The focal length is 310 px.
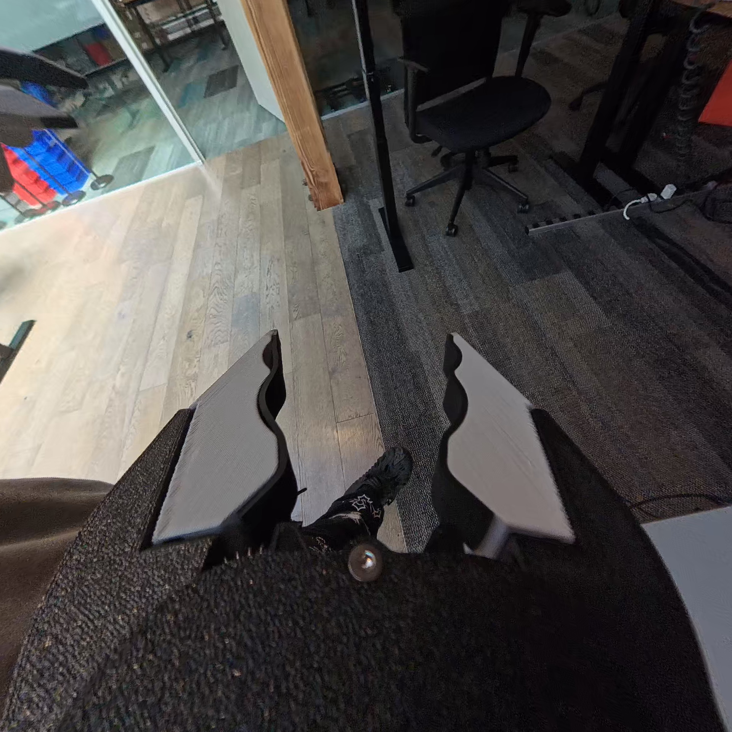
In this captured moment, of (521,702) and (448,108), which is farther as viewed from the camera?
(448,108)

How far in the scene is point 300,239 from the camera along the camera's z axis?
1904 millimetres

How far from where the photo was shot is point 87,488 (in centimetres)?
31.9

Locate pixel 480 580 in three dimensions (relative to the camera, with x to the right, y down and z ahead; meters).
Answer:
(0.019, 0.035, 0.050)

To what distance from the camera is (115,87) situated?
4.595m

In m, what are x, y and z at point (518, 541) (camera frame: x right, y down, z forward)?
(0.029, 0.034, 0.059)

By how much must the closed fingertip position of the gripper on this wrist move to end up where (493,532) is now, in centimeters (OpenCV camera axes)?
(2.6, 4.8, -9.0)

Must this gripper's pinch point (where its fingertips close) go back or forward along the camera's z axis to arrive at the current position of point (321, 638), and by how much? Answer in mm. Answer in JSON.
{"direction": "back", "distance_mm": 109}

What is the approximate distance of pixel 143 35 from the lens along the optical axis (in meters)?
4.412

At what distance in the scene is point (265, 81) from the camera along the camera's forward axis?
2696 millimetres

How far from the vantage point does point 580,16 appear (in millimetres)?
2687

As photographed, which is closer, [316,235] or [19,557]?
[19,557]

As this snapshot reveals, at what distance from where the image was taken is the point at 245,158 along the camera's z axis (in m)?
2.676

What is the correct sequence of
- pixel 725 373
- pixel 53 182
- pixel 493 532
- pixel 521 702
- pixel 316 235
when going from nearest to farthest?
pixel 521 702 < pixel 493 532 < pixel 725 373 < pixel 316 235 < pixel 53 182

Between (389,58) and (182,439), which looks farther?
(389,58)

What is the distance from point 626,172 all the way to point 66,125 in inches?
87.24

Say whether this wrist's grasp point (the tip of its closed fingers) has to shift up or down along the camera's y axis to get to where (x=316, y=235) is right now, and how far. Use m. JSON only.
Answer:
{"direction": "up", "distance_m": 0.786}

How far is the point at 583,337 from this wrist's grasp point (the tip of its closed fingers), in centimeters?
135.1

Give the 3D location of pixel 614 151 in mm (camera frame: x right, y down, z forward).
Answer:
(1384, -1197, 1714)

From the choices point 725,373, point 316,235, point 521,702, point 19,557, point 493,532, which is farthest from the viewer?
point 316,235

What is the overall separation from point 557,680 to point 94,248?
11.053ft

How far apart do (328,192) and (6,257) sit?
3018 millimetres

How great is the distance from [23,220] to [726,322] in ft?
17.242

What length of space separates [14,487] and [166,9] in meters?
7.063

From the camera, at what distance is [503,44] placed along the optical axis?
2660 millimetres

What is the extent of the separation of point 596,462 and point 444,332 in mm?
704

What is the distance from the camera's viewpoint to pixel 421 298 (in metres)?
1.469
